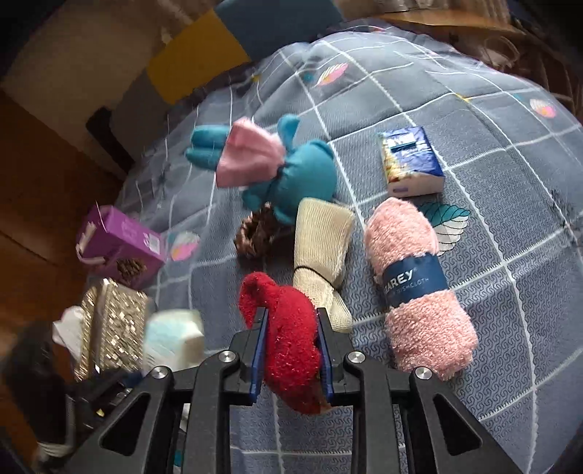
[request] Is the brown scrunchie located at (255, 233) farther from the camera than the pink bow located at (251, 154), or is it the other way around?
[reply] the brown scrunchie
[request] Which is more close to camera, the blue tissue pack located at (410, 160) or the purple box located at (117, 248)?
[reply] the blue tissue pack
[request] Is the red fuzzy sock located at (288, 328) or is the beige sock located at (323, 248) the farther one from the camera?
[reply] the beige sock
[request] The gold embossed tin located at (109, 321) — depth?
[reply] about 204 mm
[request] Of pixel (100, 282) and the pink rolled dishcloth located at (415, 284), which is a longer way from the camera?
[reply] pixel (100, 282)
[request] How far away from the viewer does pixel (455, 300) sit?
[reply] about 106 mm
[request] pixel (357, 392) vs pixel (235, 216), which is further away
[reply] pixel (235, 216)
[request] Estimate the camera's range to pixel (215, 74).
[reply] about 591 mm
